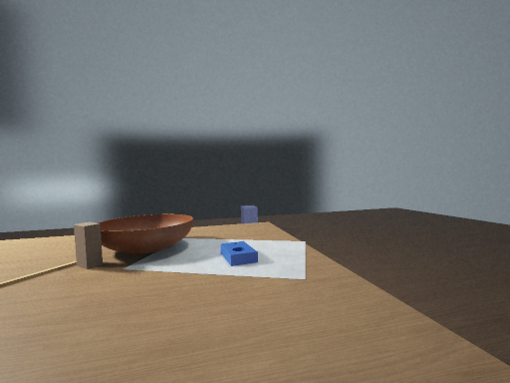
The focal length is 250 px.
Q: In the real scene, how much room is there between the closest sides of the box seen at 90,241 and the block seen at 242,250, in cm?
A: 22 cm
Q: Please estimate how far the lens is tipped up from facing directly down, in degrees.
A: 86°
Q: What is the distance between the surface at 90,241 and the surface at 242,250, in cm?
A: 27 cm
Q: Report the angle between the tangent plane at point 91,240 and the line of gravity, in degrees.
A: 0°
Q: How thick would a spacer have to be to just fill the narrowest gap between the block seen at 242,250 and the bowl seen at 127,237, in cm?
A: 8 cm
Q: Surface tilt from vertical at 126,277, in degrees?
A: 90°
